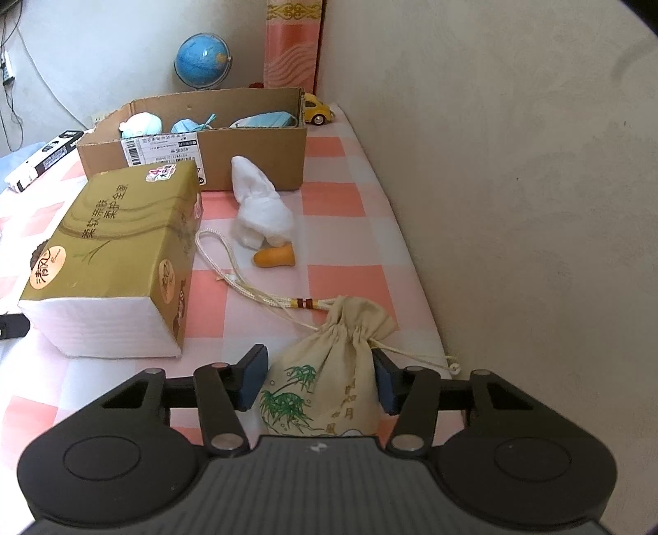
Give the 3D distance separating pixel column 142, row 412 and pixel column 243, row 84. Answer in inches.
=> ~52.0 inches
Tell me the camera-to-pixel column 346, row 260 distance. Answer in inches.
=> Pixel column 346, row 260 sits about 8.9 inches away.
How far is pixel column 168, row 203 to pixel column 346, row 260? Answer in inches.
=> ~5.1 inches
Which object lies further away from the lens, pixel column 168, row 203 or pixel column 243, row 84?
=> It would be pixel column 243, row 84.
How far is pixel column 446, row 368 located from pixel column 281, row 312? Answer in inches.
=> Just about 4.4 inches.
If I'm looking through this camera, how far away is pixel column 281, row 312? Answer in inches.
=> Looks like 7.5 inches.
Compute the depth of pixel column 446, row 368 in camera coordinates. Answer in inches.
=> 7.0 inches from the camera.
